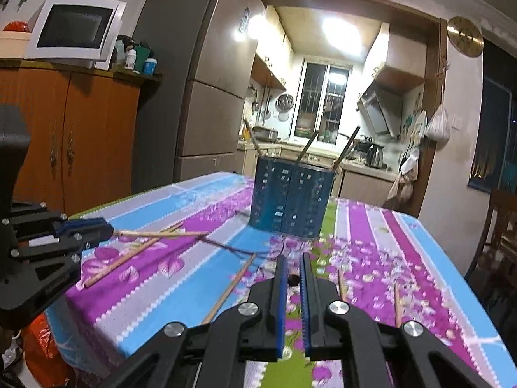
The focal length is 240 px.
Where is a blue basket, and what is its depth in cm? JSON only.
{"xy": [291, 194], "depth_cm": 44.3}
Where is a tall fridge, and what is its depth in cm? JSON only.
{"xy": [193, 27], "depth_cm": 82.3}
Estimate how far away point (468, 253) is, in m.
1.55
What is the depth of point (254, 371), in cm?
17.2
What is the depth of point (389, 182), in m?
1.78
